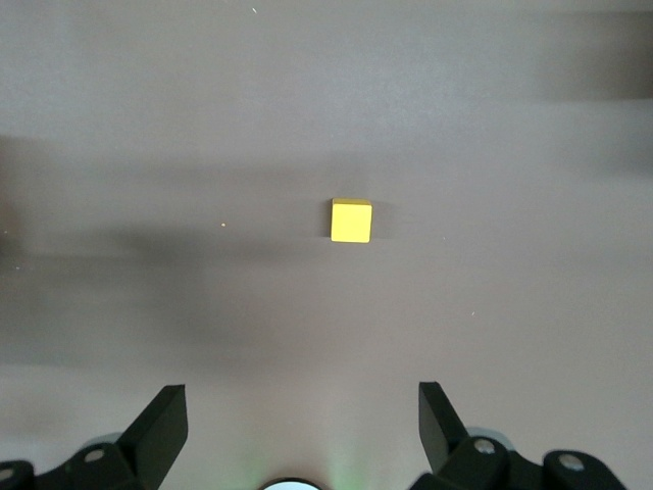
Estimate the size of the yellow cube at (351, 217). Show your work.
Real size ≈ 5.5 cm
Edges: (350, 242), (352, 199)
Size in pixels = √((352 - 350)² + (242 - 199)²) = 43 px
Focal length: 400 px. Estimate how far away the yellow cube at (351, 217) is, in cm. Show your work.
Depth = focal length × real size / size in pixels = 400 × 5.5 / 43 = 51.2 cm
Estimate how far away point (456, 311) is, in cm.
59.1
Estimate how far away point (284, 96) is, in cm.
50.4
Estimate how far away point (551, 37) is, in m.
0.48
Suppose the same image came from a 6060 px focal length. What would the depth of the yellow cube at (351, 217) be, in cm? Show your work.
Depth = focal length × real size / size in pixels = 6060 × 5.5 / 43 = 775.1 cm
